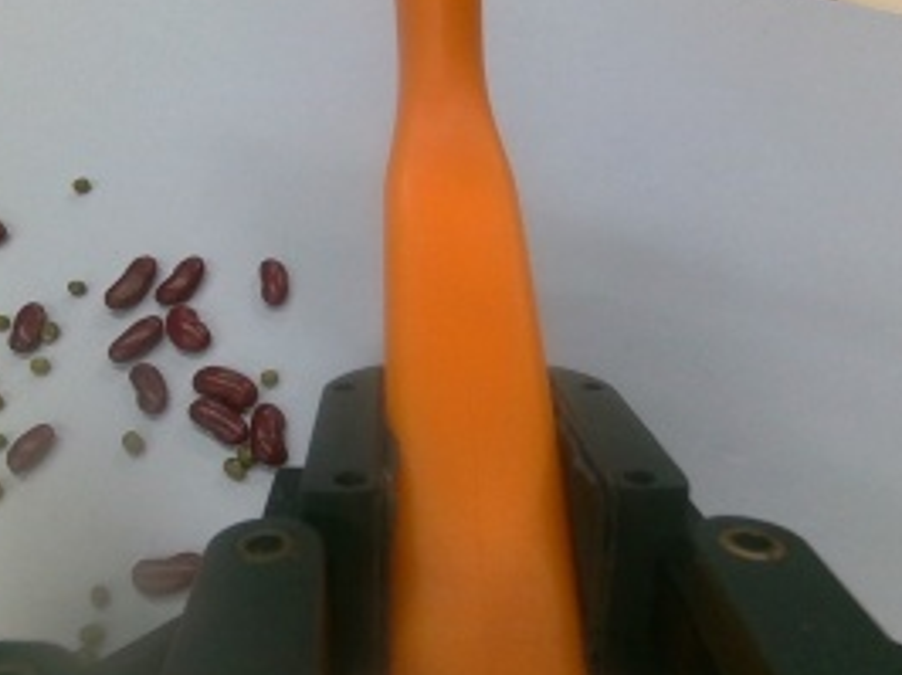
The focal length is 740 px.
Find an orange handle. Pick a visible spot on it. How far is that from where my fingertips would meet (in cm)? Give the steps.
Where the fingertips would meet: at (453, 428), depth ≈ 11.2 cm
Orange handle: at (489, 669), depth ≈ 7.4 cm
Forward = object depth − fingertip depth = 7.4 − 11.2 = -3.8 cm
Right of the fingertips ≈ 0.1 cm
Down from the fingertips ≈ 2.2 cm
Straight-line distance = √(forward² + right² + down²) = √((-3.8)² + 0.1² + 2.2²) = 4.4 cm
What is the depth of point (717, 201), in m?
0.200
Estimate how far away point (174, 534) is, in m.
0.160
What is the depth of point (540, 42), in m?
0.237
